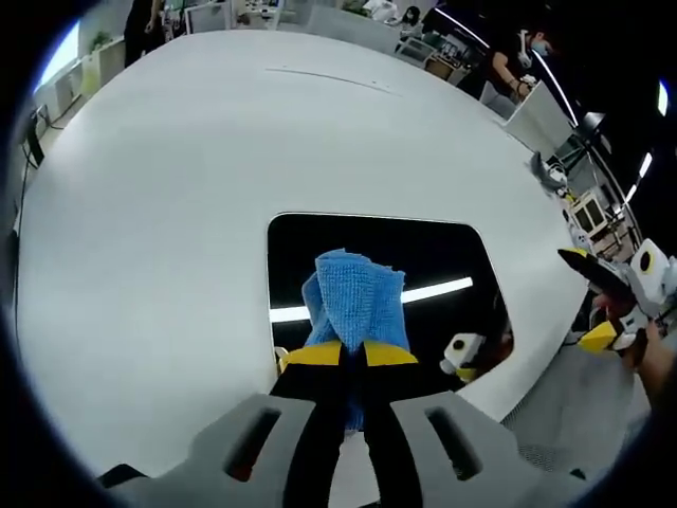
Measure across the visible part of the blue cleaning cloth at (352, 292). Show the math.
Actual span ≈ 5.6 cm
Edge pixels: (350, 253), (357, 349)
Span in pixels = √((357 - 350)² + (349 - 253)²) = 96 px
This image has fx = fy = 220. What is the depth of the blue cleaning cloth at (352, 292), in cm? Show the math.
Distance from the camera = focal length · actual span / span in pixels = 220 · 5.6 / 96 = 12.8 cm
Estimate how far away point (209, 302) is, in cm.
12.3
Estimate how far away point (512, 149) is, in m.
0.633
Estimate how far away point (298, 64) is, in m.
0.380
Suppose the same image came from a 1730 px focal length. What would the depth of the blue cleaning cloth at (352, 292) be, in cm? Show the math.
Distance from the camera = focal length · actual span / span in pixels = 1730 · 5.6 / 96 = 100.9 cm
